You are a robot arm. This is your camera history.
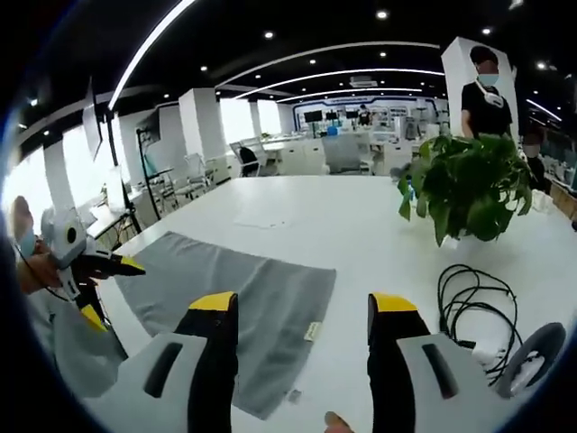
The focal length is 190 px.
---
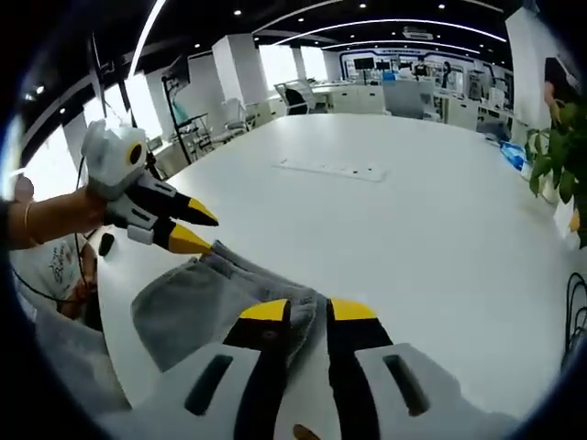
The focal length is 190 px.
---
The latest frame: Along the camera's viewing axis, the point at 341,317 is 84 mm out.
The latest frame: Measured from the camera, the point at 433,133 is 528 mm away.
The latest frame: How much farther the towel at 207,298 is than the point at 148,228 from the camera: 24 mm.
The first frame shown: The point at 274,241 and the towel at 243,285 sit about 184 mm from each other.
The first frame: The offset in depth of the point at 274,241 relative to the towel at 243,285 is 157 mm.
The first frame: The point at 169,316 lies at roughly 303 mm from the camera.
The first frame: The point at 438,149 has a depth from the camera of 337 mm.
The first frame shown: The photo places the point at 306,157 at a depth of 2822 mm.
